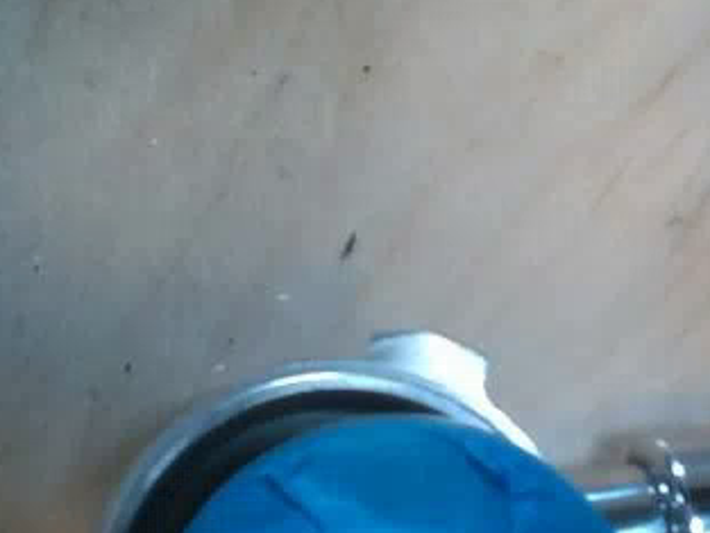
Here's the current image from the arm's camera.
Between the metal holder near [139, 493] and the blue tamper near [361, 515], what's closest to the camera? The blue tamper.
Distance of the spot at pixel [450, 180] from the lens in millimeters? About 209 millimeters.
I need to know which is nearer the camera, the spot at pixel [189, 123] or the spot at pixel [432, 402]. The spot at pixel [432, 402].
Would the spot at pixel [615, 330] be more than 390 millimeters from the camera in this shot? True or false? False.
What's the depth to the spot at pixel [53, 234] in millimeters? About 196 millimeters.
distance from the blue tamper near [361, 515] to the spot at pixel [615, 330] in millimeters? About 97 millimeters.
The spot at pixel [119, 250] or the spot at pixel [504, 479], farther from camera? The spot at pixel [119, 250].
